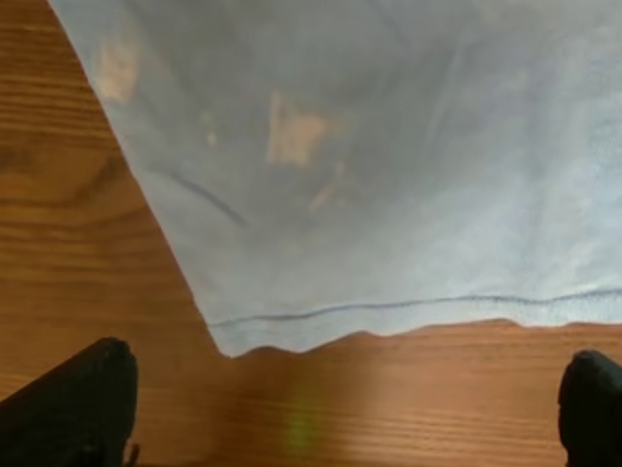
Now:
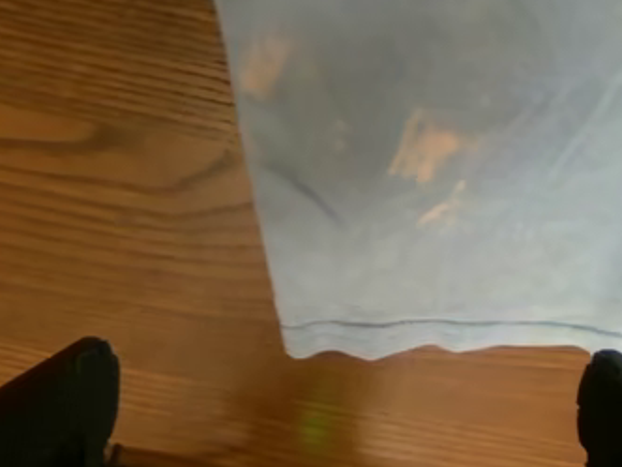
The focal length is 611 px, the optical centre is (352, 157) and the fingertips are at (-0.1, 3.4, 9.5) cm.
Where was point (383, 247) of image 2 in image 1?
[284, 237]
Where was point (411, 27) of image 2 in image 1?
[246, 12]
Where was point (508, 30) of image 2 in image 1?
[341, 4]
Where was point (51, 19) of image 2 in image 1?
out of view
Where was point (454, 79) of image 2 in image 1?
[302, 59]
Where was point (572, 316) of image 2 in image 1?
[489, 287]
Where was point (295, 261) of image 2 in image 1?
[204, 259]
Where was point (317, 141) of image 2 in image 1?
[190, 138]
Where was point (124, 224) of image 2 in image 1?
[39, 240]
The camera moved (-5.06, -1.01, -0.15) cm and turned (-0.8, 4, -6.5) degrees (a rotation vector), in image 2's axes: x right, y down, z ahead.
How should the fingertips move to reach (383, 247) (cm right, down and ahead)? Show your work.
Same point in image 1: (284, 237)
Lens distortion: small
Without the rotation = (284, 237) rotated by (0.8, -4, 6.5) degrees = (232, 218)
Disparity in x = 232 - 383 = -151 px
Pixels from centre = 232 - 352 = -120 px
Depth = (focal length × move right - pixels from centre × move ahead) / disparity = (611 × (-5.06) - (-120) × (-0.15)) / (-151) = (-3091.66 - 18) / (-151) = -3109.66 / (-151) = 20.6 cm
Right of the camera = (x - centre x) × depth / focal length = (383 - 352) × 20.6 / 611 = 1.0 cm
Down from the camera = (y - centre y) × depth / focal length = (247 - 157) × 20.6 / 611 = 3.0 cm
Offset = (right, down, depth) - fingertips = (1.0, 3.0, 20.6) - (-0.1, 3.4, 9.5) = (1.1, -0.4, 11.1) cm
Between the fingers? no
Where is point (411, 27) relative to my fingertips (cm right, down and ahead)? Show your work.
Same point in image 1: (246, 12)
Lens distortion: small
Without the rotation = (246, 12) rotated by (0.8, -4, 6.5) degrees = (219, -13)
Disparity in x = 219 - 411 = -192 px
Pixels from centre = 219 - 352 = -133 px
Depth = (focal length × move right - pixels from centre × move ahead) / disparity = (611 × (-5.06) - (-133) × (-0.15)) / (-192) = (-3091.66 - 19.95) / (-192) = -3111.61 / (-192) = 16.2 cm
Right of the camera = (x - centre x) × depth / focal length = (411 - 352) × 16.2 / 611 = 1.6 cm
Down from the camera = (y - centre y) × depth / focal length = (27 - 157) × 16.2 / 611 = -3.4 cm
Offset = (right, down, depth) - fingertips = (1.6, -3.4, 16.2) - (-0.1, 3.4, 9.5) = (1.7, -6.8, 6.7) cm
Between the fingers? no
